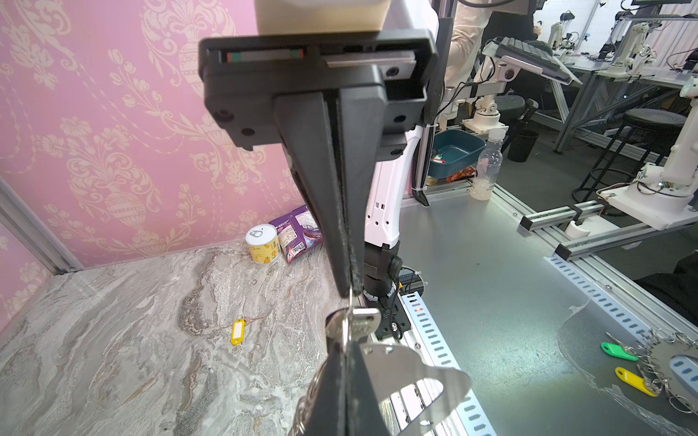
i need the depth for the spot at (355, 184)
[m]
Its depth is about 0.100 meters.
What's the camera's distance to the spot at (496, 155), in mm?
725 millimeters or so.
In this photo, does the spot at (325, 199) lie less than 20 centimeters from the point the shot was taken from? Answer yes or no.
yes
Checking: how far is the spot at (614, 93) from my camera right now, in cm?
236.1 centimeters from the camera.
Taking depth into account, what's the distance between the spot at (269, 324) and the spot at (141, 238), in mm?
approx 483 millimeters
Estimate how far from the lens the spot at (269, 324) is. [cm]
49.1 centimeters or so.
